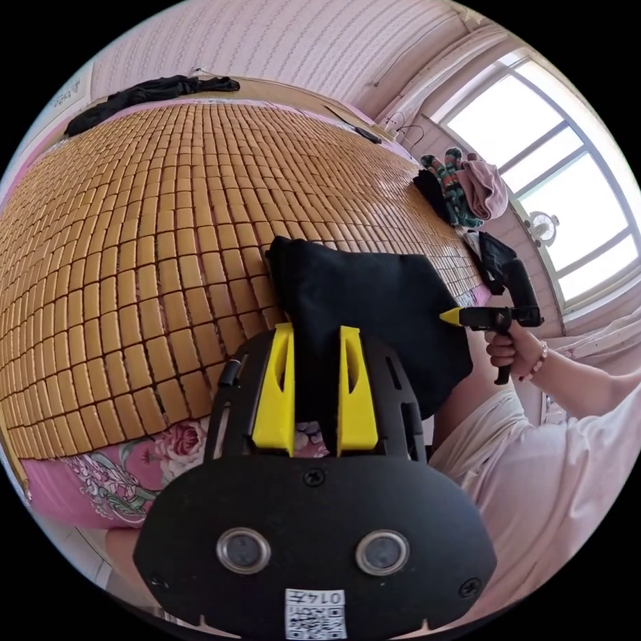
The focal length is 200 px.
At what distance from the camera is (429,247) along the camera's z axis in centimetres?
44.8

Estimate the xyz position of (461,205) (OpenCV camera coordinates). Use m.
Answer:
(0.539, -0.445, 0.559)

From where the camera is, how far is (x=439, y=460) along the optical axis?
25.1 centimetres

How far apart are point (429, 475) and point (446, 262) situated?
580mm

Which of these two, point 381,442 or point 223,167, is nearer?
point 381,442

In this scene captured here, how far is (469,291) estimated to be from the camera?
0.502 metres

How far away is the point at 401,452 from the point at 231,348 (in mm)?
161

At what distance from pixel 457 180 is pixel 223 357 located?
2.859ft

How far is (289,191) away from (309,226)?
0.298 ft

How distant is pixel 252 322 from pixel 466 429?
0.377 meters

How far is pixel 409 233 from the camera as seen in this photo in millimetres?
420

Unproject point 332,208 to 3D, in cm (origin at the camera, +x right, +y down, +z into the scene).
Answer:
(2.2, -20.2, 32.0)

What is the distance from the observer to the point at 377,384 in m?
0.081

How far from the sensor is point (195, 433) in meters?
0.131

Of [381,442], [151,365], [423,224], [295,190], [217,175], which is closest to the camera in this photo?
[381,442]

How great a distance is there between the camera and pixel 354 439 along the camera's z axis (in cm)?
6.1

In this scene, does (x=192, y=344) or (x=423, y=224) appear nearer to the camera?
(x=192, y=344)

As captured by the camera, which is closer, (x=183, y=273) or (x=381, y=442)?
(x=381, y=442)

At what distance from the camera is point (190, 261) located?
0.174 m

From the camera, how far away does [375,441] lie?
5.9cm

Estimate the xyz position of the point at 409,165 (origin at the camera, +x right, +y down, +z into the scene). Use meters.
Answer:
(0.478, -0.845, 0.799)

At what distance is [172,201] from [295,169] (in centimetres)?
24.7

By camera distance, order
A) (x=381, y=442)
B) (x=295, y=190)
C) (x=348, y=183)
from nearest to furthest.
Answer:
1. (x=381, y=442)
2. (x=295, y=190)
3. (x=348, y=183)
